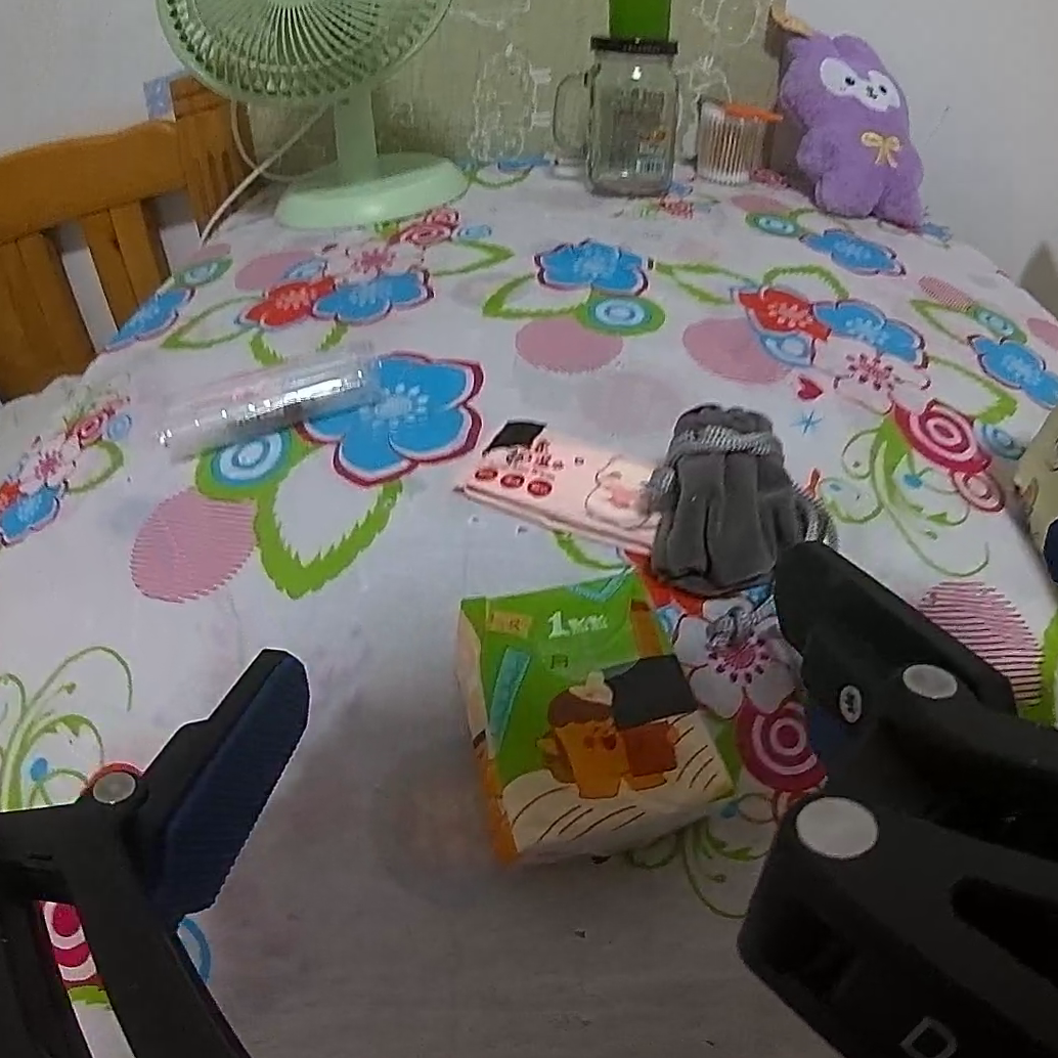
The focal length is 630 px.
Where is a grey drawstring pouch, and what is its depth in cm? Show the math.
Position in the image: (725, 500)
Endpoints: (674, 434), (762, 579)
Span in the image = √((762 − 674)² + (579 − 434)²) = 170 px
True span ≈ 5.4 cm
Depth = focal length × true span / span in the image = 630 × 5.4 / 170 = 20.0 cm
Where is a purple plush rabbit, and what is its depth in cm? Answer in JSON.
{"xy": [855, 149], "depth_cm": 46.8}
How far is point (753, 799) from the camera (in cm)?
14.9
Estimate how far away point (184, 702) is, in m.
0.165
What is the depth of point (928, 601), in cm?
19.4
